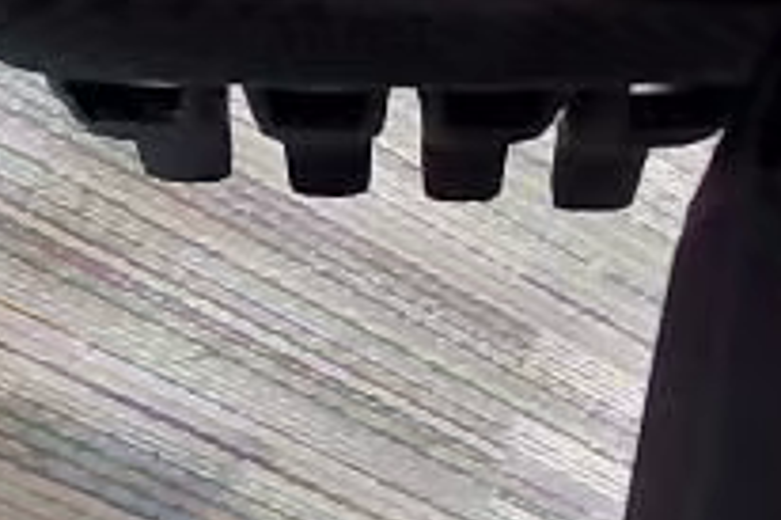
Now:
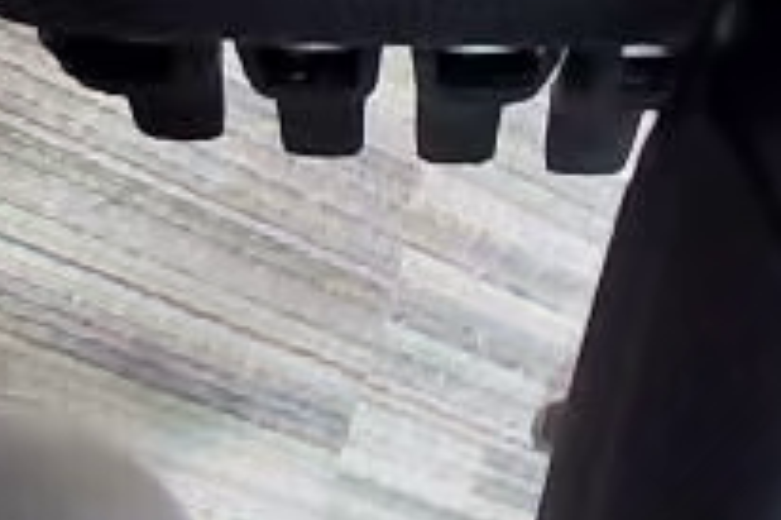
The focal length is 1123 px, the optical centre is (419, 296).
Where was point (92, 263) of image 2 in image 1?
[184, 419]
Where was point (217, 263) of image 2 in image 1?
[317, 425]
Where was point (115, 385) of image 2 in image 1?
out of view
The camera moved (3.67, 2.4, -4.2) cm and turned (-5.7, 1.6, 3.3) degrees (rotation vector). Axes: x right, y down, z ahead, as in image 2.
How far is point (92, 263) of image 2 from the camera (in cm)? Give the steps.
Match in image 1: (184, 419)
Lens distortion: small
Corrected for the turn = (184, 419) rotated by (5.7, -1.6, -3.3) degrees = (157, 321)
Shift in x = 157 - 92 = 65 px
Pixels from centre = 157 - 419 = -262 px
Depth = (focal length * move right - pixels from centre * move ahead) / shift = (1123 * 3.67 - (-262) * (-4.2)) / 65 = (4121.41 - 1100.4) / 65 = 3021.01 / 65 = 46.5 cm
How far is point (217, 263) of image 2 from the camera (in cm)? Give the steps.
Match in image 1: (317, 425)
Lens distortion: small
Corrected for the turn = (317, 425) rotated by (5.7, -1.6, -3.3) degrees = (290, 320)
Shift in x = 290 - 217 = 73 px
Pixels from centre = 290 - 419 = -129 px
Depth = (focal length * move right - pixels from centre * move ahead) / shift = (1123 * 3.67 - (-129) * (-4.2)) / 73 = (4121.41 - 541.8) / 73 = 3579.61 / 73 = 49.0 cm
